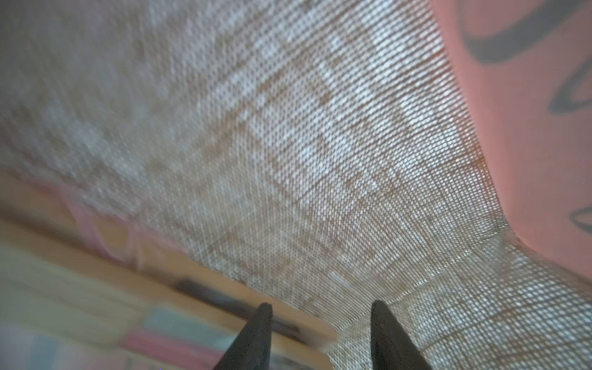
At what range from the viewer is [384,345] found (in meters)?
0.073

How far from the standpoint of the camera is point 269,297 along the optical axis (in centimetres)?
19.1

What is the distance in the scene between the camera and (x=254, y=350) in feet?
0.219

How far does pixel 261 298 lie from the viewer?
0.181 meters
